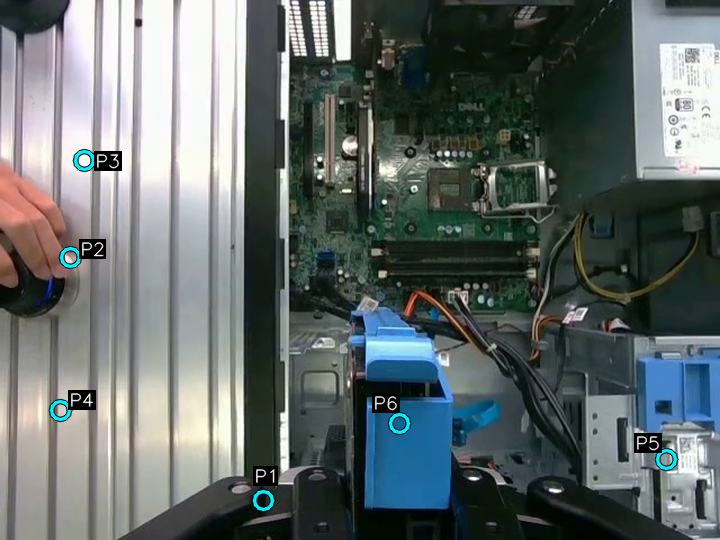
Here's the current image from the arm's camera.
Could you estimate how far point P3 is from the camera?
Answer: 45 centimeters
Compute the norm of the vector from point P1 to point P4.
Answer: 44 centimeters
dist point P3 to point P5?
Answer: 56 centimeters
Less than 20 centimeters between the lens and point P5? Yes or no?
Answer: no
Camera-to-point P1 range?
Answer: 11 centimeters
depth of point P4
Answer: 44 centimeters
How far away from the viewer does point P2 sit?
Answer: 45 centimeters
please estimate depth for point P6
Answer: 11 centimeters
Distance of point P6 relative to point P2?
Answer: 46 centimeters
